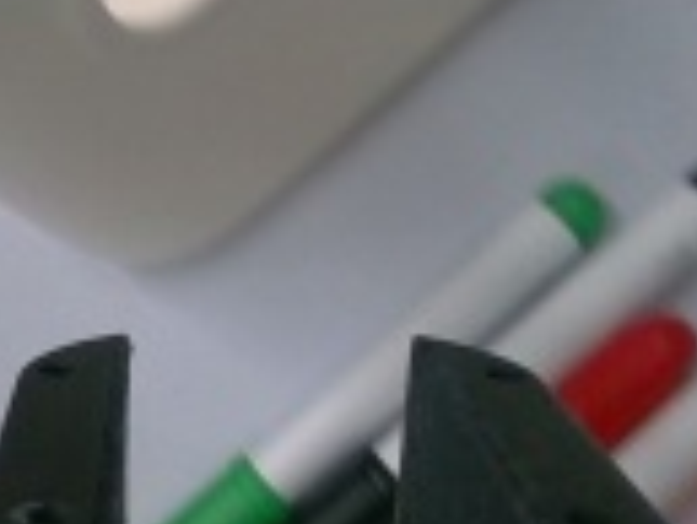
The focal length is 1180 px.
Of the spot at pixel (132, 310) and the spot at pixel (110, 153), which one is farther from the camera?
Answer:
The spot at pixel (132, 310).
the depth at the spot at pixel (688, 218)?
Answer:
Roughly 250 mm.
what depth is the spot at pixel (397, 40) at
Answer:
Roughly 256 mm.
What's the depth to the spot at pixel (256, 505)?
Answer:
Roughly 250 mm.
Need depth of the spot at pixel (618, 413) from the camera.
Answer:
Roughly 241 mm.
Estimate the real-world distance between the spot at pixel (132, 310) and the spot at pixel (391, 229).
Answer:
Roughly 66 mm.
